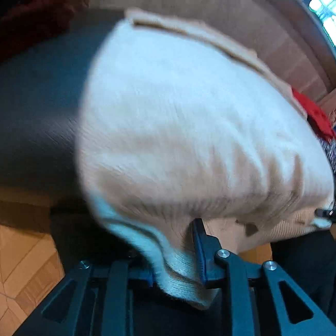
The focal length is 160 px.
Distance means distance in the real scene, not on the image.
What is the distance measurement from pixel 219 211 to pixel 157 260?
0.05 meters

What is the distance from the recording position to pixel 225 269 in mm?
60

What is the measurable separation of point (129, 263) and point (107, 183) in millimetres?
40

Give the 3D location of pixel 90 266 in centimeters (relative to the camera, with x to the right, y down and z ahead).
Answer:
(-4.0, 4.8, 6.2)

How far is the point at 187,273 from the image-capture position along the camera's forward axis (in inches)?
3.04

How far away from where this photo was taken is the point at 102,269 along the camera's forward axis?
0.06 metres

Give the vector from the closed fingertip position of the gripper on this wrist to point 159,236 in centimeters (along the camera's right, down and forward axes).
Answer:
(-1.4, -0.8, -5.3)

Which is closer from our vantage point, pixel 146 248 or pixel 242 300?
pixel 242 300

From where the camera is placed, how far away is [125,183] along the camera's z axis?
6.3 centimetres

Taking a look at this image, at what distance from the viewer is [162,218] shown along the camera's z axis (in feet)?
0.24

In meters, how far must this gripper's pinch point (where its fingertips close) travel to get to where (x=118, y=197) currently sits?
0.08

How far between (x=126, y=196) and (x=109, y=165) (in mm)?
15

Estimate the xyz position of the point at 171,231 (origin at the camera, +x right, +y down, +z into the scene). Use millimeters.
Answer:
(1, 34, 80)

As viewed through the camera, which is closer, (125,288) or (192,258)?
(125,288)

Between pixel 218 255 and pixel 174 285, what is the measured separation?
3.7cm

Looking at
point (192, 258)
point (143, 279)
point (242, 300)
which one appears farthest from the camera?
point (192, 258)

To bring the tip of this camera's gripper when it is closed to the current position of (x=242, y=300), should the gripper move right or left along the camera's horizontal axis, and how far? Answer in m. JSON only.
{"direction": "right", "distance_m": 0.019}

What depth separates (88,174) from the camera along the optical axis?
60 millimetres

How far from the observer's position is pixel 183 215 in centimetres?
8.3

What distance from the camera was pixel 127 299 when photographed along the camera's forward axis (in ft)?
0.14

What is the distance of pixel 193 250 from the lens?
0.09m

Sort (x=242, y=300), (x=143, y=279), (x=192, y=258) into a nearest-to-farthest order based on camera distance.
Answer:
(x=242, y=300), (x=143, y=279), (x=192, y=258)

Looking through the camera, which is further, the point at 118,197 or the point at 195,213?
the point at 195,213

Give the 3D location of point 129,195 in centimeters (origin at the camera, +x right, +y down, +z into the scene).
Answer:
(-1.6, 1.1, 6.4)

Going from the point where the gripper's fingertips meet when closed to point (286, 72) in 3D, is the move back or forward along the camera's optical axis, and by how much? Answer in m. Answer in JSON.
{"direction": "forward", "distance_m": 0.378}

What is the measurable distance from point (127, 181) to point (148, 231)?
1.11 inches

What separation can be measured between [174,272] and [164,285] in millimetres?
11
